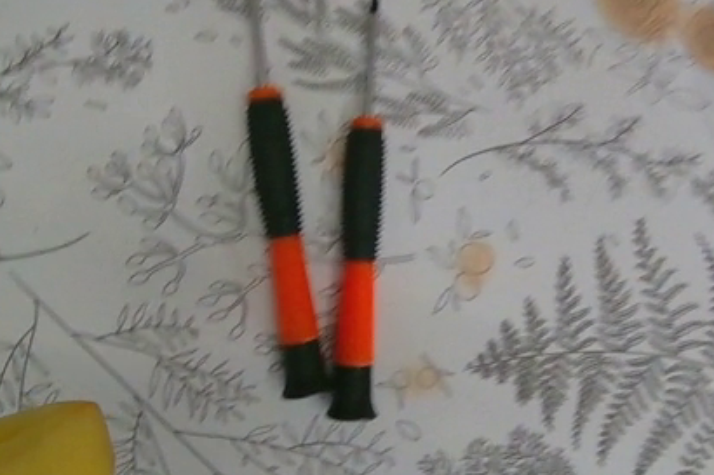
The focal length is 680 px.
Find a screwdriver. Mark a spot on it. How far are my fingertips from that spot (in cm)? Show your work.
Where the fingertips would meet: at (449, 430), depth: about 9.4 cm
Screwdriver: at (269, 129), depth: about 20.6 cm
Ahead = object depth - fingertip depth = 20.6 - 9.4 = 11.2 cm
Right of the fingertips: about -5.3 cm
Down from the fingertips: about -5.0 cm
Total distance = sqrt(ahead^2 + right^2 + down^2) = sqrt(11.2^2 + (-5.3)^2 + (-5.0)^2) = 13.4 cm
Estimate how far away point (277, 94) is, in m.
0.210
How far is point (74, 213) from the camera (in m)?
0.195
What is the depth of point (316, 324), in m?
0.206
